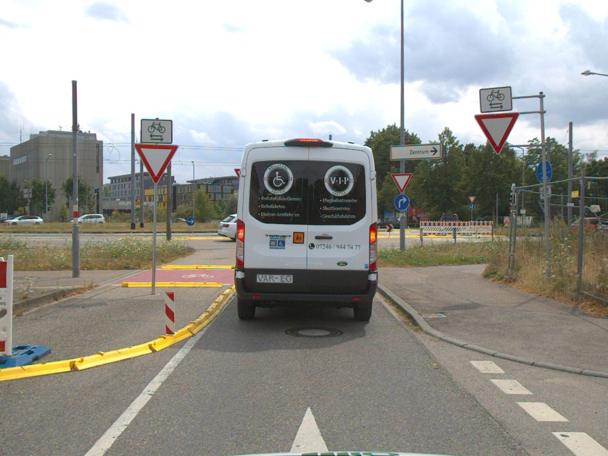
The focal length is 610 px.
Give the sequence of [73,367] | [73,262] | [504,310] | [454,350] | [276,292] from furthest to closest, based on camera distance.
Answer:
1. [73,262]
2. [504,310]
3. [276,292]
4. [454,350]
5. [73,367]

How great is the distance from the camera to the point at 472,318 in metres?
8.76

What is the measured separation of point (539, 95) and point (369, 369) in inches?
292

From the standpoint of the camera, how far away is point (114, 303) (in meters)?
10.8

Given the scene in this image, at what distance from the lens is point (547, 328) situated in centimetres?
802

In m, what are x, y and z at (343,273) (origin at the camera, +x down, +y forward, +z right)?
(0.55, 7.94, 0.51)

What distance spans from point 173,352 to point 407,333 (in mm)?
3070

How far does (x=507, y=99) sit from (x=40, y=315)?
8.86 meters

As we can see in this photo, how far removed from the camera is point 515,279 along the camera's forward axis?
507 inches

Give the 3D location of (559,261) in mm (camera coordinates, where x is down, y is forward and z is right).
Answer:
(573, 10989, 4608)

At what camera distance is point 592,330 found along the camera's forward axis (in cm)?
779

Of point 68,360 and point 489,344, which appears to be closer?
point 68,360

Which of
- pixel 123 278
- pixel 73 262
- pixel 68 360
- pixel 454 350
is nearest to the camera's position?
pixel 68 360

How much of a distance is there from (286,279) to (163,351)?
1.88 meters

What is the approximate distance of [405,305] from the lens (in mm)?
10190

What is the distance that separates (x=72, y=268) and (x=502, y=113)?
1215 cm

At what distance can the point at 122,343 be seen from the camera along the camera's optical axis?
7342mm

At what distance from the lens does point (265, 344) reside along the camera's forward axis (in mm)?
7442

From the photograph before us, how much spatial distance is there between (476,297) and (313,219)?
4122 millimetres

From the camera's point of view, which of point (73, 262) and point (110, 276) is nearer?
point (110, 276)

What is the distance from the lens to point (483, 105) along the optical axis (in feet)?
38.3

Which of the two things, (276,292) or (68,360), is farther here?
(276,292)

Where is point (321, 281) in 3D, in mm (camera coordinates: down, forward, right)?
(658, 7897, 227)
